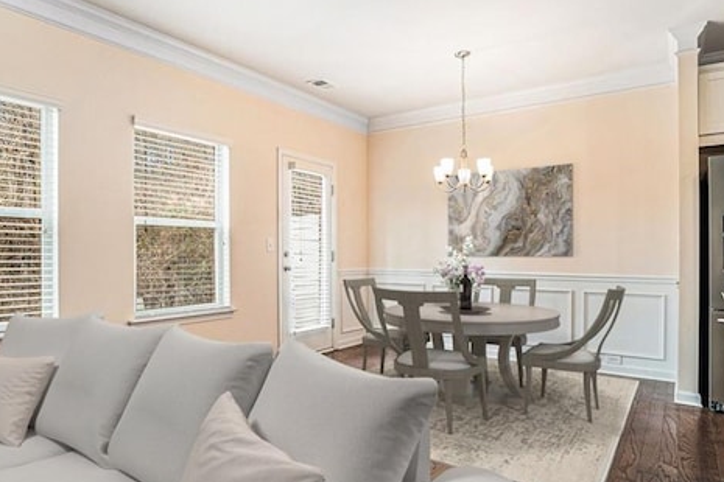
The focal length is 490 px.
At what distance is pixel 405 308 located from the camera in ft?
10.2

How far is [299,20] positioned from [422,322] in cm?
228

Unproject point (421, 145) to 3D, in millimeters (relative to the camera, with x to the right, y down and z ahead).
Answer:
(690, -1124, 5830)

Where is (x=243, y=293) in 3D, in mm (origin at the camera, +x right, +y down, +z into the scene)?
(-1086, 479, 4431)

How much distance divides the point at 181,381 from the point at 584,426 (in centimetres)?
274

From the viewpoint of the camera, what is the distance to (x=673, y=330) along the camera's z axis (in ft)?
14.5

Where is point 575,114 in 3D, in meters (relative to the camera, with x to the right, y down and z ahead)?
(2.09, -1.24, 4.91)

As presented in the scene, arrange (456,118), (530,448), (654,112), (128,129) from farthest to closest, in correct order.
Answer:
(456,118) > (654,112) > (128,129) > (530,448)

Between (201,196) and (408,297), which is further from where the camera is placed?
(201,196)

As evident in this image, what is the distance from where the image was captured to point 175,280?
3887mm

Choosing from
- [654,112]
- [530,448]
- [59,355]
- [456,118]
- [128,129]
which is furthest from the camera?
[456,118]

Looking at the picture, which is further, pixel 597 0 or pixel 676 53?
pixel 676 53

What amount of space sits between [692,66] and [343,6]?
8.76 ft

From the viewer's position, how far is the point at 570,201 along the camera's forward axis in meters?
4.92

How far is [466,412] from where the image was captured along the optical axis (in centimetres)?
346

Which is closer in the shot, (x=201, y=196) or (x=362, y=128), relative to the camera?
(x=201, y=196)

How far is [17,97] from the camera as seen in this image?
2930 millimetres

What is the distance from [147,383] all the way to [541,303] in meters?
4.26

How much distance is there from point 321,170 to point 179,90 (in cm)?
186

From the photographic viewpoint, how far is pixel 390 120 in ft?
19.8

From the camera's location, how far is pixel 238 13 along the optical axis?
3383 mm

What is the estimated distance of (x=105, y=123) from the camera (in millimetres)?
3383

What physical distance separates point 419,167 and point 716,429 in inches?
147
